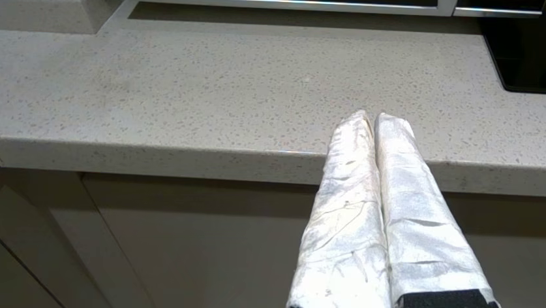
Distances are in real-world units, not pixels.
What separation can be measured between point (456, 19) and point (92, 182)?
0.443 metres

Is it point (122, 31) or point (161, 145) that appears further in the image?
point (122, 31)

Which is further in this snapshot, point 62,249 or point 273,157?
point 62,249

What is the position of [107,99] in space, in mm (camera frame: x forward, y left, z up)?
(428, 155, 51)

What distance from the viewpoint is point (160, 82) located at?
44.2 cm

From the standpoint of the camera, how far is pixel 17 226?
1.605 feet

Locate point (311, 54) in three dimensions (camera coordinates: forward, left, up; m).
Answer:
(0.458, -0.042, 0.107)

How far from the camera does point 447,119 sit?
14.61 inches

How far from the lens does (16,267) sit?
1.652ft

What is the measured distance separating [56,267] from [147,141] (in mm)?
273

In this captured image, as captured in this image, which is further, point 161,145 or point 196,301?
point 196,301

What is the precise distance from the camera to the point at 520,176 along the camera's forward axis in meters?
0.335

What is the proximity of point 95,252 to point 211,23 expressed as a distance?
0.306 metres

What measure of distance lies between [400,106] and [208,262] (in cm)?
28.8

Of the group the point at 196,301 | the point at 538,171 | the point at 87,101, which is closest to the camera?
the point at 538,171

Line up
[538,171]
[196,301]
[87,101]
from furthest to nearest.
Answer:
[196,301] > [87,101] > [538,171]

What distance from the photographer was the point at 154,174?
1.336ft

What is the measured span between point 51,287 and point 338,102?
0.422 m

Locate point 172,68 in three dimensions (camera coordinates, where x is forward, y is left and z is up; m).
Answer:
(0.457, 0.101, 0.088)

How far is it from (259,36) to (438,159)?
0.252 meters

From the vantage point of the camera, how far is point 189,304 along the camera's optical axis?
607 millimetres

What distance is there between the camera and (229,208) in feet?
1.415

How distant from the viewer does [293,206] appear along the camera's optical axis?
0.414 meters
